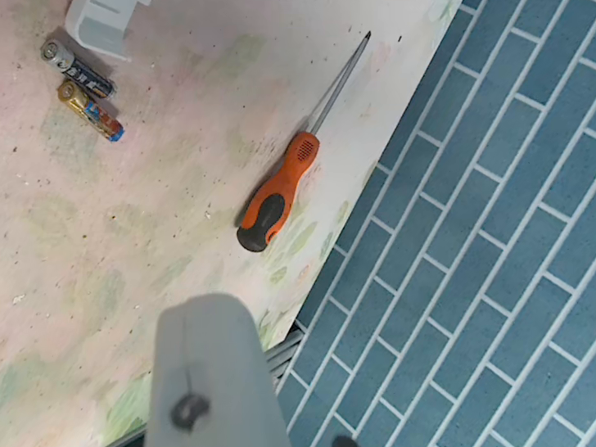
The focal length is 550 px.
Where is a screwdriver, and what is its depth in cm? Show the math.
Location: (265, 216)
Opposite edges: (247, 249), (352, 53)
Size in pixels = √((352 − 247)² + (249 − 53)²) = 222 px
Physical size ≈ 17.9 cm
Depth = focal length × physical size ÷ size in pixels = 550 × 17.9 ÷ 222 = 44.3 cm
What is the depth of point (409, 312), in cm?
72.3
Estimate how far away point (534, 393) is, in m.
0.642
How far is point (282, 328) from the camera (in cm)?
71.6
